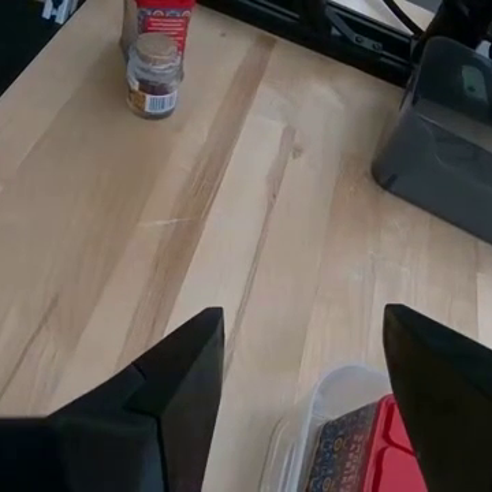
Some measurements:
[request] Which way, right or left, must a person slide the red spice box at (364,462) in this image to put it in line with the gripper?
[reply] Left
[request] So in this frame, is the gripper off to the right or the left of the small jar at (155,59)?
[reply] Right
[request] Which way, closer to the camera or farther from it, must the red spice box at (364,462) be carried to arrive at the small jar?
[reply] Farther
